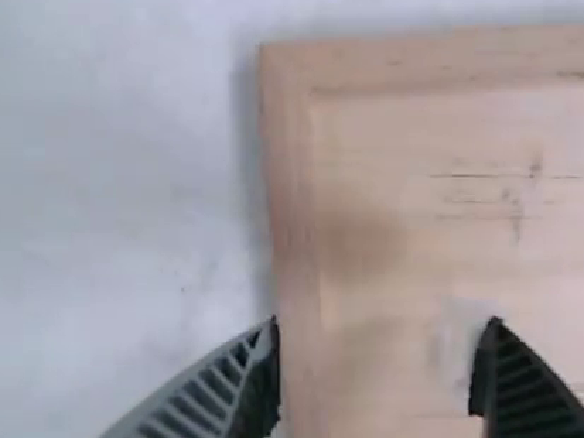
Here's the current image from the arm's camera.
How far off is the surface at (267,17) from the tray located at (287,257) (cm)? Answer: Approximately 5.5 cm.
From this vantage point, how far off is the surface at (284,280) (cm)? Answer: Approximately 15.5 cm.
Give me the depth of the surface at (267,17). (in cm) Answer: Approximately 14.2 cm.
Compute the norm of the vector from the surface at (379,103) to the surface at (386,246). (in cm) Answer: Approximately 3.4 cm.
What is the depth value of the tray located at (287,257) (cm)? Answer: Approximately 15.3 cm.
